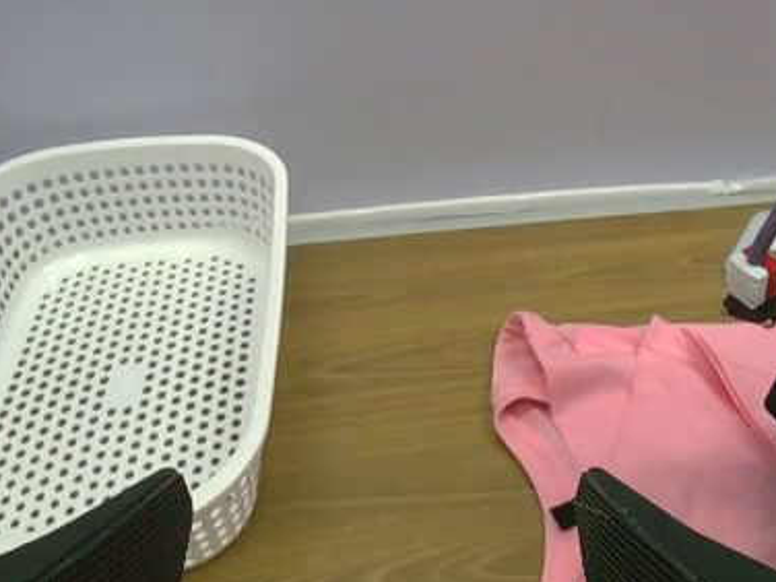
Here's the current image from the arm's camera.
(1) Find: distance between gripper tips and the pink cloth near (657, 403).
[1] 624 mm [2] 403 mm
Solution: 2
